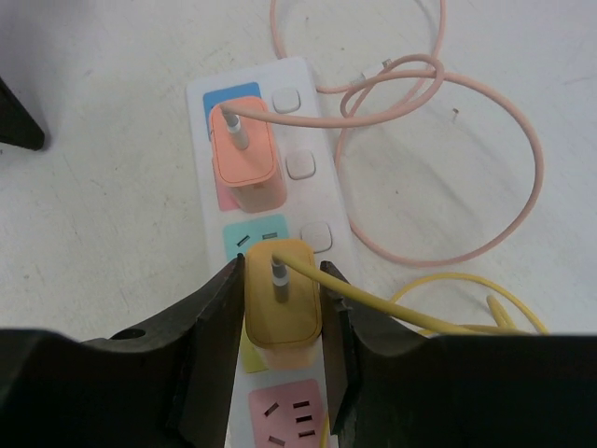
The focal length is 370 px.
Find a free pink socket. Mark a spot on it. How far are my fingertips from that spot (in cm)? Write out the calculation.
Where the fingertips would meet: at (283, 270), depth ≈ 14.9 cm
Free pink socket: at (286, 411), depth ≈ 17.2 cm
Forward = object depth - fingertip depth = 17.2 - 14.9 = 2.3 cm
Right of the fingertips ≈ 0.1 cm
Down from the fingertips ≈ 7.0 cm
Distance = √(forward² + right² + down²) = √(2.3² + 0.1² + 7.0²) = 7.4 cm
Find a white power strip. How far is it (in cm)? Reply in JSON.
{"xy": [312, 215], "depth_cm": 20.0}
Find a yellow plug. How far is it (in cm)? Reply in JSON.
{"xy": [283, 308], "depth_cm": 13.5}
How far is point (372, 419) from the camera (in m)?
0.062
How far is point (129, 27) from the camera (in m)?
0.270
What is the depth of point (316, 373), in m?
0.177
